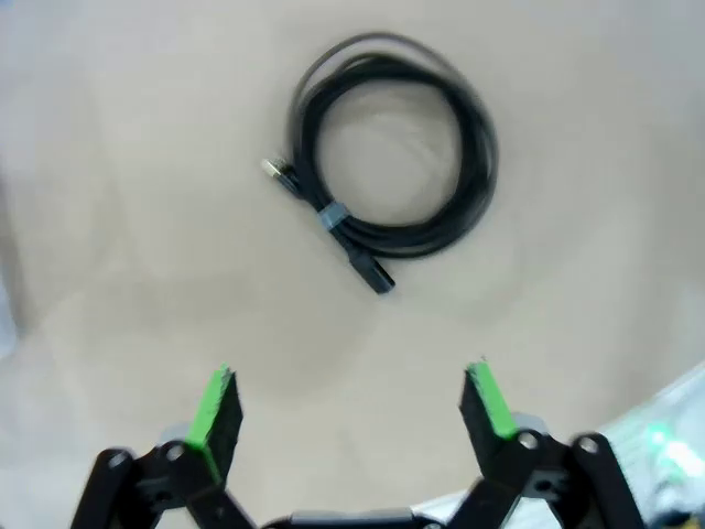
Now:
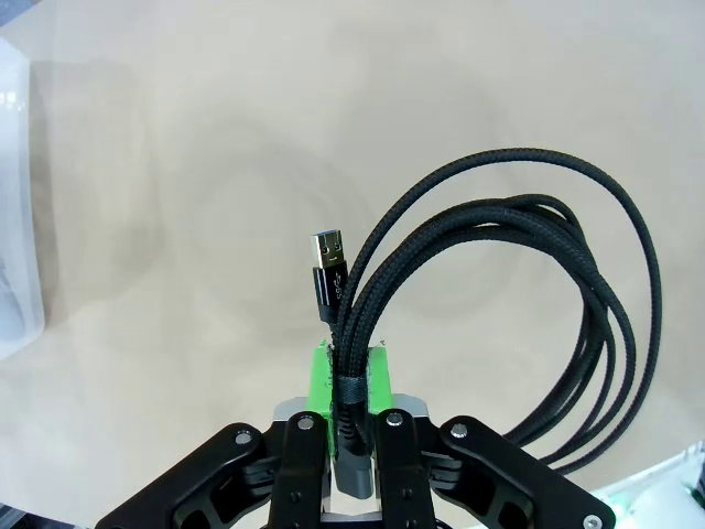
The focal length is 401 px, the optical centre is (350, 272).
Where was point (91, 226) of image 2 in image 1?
[49, 219]
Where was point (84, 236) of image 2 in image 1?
[43, 232]
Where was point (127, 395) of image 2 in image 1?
[110, 393]
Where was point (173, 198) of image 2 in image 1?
[125, 169]
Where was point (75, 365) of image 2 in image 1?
[55, 373]
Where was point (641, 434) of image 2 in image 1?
[675, 341]
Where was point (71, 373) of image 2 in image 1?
[52, 382]
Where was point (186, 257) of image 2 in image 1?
[146, 226]
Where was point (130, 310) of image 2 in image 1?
[98, 298]
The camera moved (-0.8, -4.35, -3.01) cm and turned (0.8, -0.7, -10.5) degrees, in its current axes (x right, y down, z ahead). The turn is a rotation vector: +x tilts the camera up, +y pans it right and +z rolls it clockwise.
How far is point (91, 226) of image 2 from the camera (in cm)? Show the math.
In image 1: (49, 219)
Lens distortion: too large to triangulate
Depth ≈ 29.2 cm
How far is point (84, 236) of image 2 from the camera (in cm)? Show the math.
In image 1: (43, 232)
Lens distortion: too large to triangulate
Depth ≈ 29.3 cm
